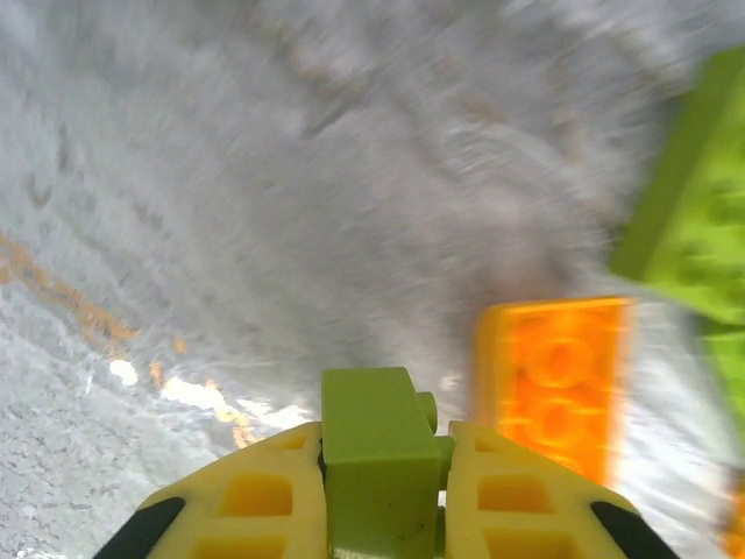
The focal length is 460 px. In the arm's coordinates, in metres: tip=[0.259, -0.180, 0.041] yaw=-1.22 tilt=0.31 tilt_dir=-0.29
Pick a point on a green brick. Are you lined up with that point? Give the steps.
Green brick: pixel (370, 425)
Going straight down, the gripper lands at: (384, 452)
Gap right in the image ≈ -0.005 m
Gap up in the image ≈ 0.012 m
Image right, in the arm's axes = (cos(yaw), sin(yaw)) = (cos(-1.22), sin(-1.22)) = (0.344, -0.939)
Image up, in the arm's axes = (-sin(yaw), cos(yaw)) = (0.939, 0.344)
Move = gap right × image right + gap up × image up = -0.005 × (0.344, -0.939) + 0.012 × (0.939, 0.344) = (0.010, 0.009) m
Goal = tip + move = (0.259, -0.180) + (0.010, 0.009) = (0.269, -0.171) m
Distance to move = √(0.010² + 0.009²) = 0.013 m
Lined up (within 0.02 m)? 0.013 < 0.02, so yes
